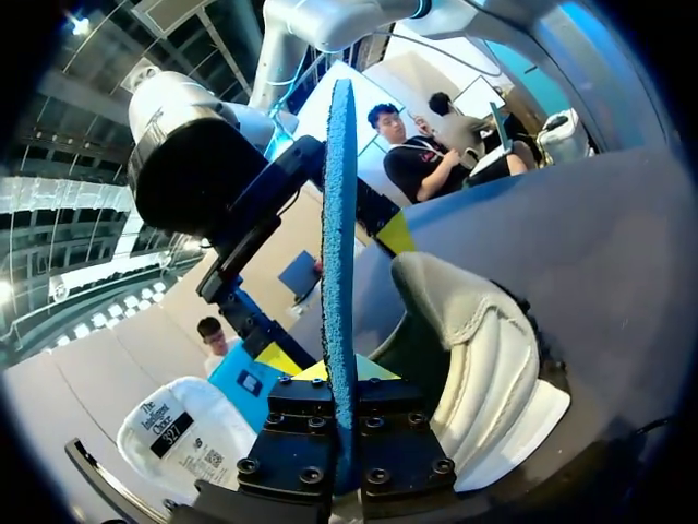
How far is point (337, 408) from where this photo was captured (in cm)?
6.6

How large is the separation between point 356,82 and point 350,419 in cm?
185.0

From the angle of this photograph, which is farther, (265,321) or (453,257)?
(453,257)

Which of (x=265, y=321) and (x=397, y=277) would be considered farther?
(x=265, y=321)

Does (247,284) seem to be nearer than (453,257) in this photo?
No

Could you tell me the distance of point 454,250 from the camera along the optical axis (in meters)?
0.327

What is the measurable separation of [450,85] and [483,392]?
3067 mm

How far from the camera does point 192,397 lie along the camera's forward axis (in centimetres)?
9.7

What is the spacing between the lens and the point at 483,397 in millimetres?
62

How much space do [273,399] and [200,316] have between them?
266.6 centimetres

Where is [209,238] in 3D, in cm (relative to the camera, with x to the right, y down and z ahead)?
(-9.1, -1.9, 13.4)

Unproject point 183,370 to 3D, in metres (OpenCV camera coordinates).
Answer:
(-1.558, 0.986, 1.631)

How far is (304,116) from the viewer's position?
1570 millimetres

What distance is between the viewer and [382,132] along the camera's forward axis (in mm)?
1224

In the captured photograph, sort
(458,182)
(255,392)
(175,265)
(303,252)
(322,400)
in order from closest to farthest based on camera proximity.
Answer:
1. (322,400)
2. (255,392)
3. (458,182)
4. (303,252)
5. (175,265)

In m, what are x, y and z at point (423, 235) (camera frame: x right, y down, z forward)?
(0.173, -0.072, 0.497)

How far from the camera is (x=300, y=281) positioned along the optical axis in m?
1.723

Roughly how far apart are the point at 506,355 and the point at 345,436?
0.215ft

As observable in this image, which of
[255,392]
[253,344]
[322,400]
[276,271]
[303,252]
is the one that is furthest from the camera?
[276,271]

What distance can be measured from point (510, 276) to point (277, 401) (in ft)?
0.736

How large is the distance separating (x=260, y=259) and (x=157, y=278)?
4556 millimetres

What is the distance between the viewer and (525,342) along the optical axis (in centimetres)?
7.1

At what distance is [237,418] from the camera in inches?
4.08
